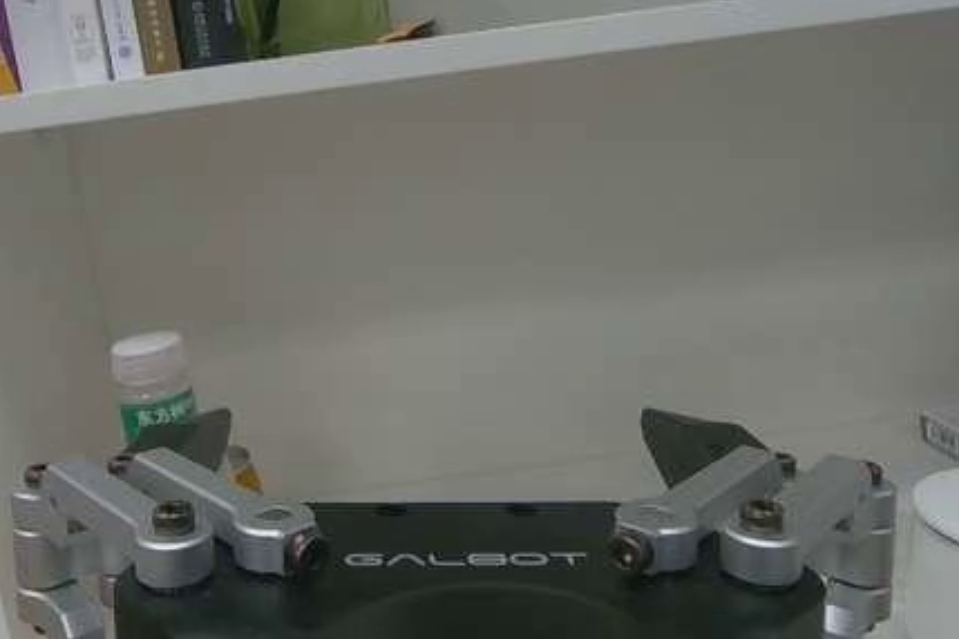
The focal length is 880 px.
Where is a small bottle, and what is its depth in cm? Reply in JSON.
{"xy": [148, 363], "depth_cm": 47.4}
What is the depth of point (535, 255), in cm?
69.1
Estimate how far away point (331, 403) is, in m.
0.710
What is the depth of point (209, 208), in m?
0.683
